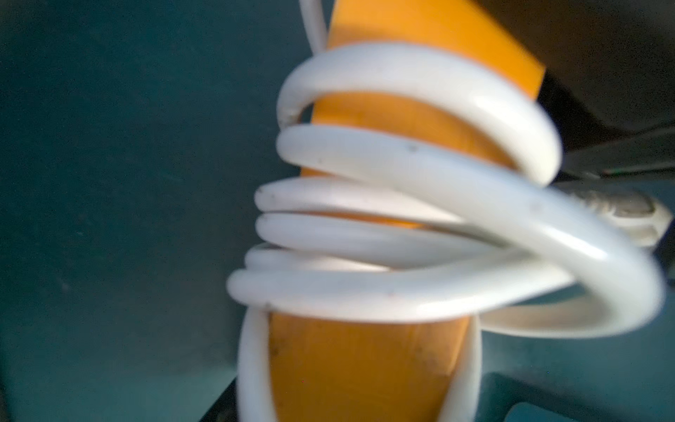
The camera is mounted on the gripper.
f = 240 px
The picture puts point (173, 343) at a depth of 0.10 m.
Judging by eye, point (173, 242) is 0.10 m from the camera.
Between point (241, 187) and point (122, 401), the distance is 0.10 m.
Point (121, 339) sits 0.10 m from the camera.
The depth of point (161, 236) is 0.10 m.
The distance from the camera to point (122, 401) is 0.10 m.
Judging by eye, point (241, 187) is 0.10 m from the camera.
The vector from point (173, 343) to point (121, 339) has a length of 0.02 m.
